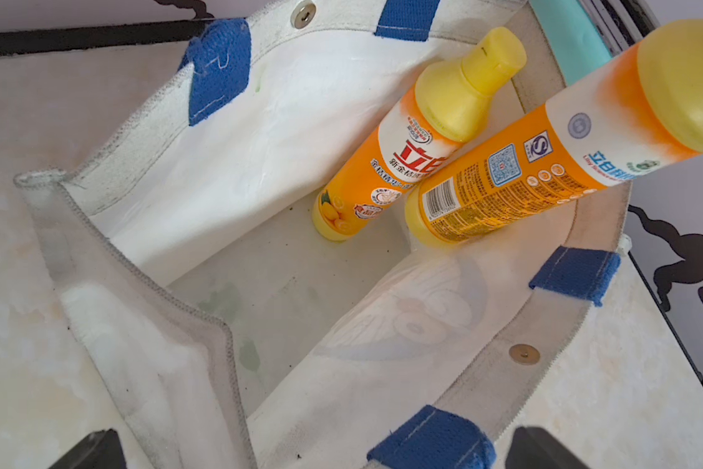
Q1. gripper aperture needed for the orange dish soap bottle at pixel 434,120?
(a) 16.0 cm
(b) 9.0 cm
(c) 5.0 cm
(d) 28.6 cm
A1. (c)

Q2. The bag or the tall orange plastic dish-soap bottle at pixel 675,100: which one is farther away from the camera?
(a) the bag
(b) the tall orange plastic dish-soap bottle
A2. (a)

